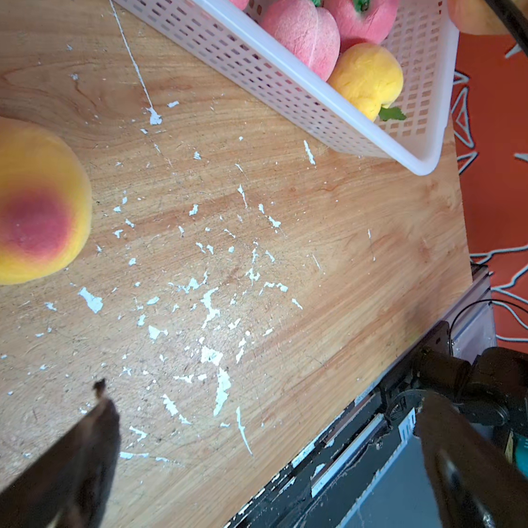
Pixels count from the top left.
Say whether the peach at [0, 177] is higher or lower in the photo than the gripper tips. Higher.
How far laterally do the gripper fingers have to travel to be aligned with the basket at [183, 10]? Left: 4.8 cm.
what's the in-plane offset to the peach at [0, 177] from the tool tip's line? Left: 11.3 cm and up: 4.7 cm.
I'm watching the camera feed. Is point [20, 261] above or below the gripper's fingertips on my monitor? Above.
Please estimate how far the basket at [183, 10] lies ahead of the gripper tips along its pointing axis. Around 18.0 cm.
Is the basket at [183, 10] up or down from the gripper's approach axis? Up.
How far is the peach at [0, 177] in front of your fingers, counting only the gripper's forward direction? Around 7.3 cm.
